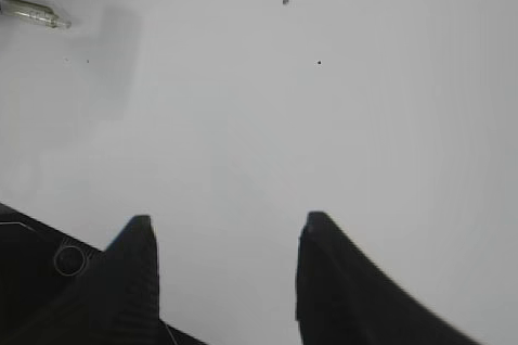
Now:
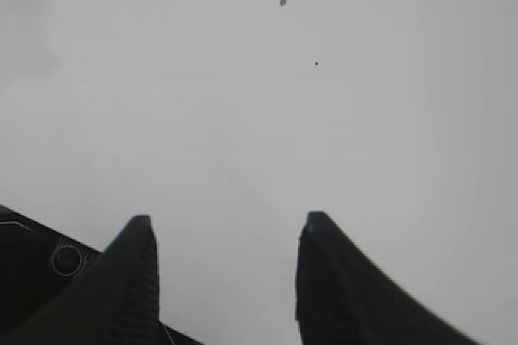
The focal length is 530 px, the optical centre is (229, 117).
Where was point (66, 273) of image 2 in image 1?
[68, 273]
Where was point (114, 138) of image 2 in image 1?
[116, 138]
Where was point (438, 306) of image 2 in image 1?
[439, 306]
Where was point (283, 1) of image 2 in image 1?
[285, 0]
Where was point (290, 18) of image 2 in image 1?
[292, 19]
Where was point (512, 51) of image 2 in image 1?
[513, 51]
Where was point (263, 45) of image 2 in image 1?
[265, 45]
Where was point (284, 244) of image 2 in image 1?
[285, 244]
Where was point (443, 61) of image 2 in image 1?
[445, 61]
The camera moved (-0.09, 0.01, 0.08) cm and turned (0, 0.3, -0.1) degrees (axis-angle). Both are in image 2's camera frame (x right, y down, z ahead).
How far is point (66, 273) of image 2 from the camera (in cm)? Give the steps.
Match in image 1: (68, 273)
Lens distortion: small
Without the rotation = (68, 273) rotated by (0, -0.3, 0.1) degrees = (65, 273)
Parallax in x = 65 - 66 = -1 px, too small to triangulate
Depth by eye ≈ 102.5 cm
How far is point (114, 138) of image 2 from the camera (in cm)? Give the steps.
Match in image 1: (116, 138)
Lens distortion: small
Without the rotation = (116, 138) rotated by (0, -0.3, 0.1) degrees = (113, 138)
Parallax in x = 113 - 114 = -1 px, too small to triangulate
Depth by eye ≈ 40.4 cm
